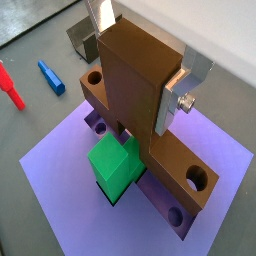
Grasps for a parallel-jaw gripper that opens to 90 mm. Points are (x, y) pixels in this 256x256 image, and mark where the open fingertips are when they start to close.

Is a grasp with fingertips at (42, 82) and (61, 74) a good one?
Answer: Yes

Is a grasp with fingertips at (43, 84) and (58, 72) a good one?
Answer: Yes

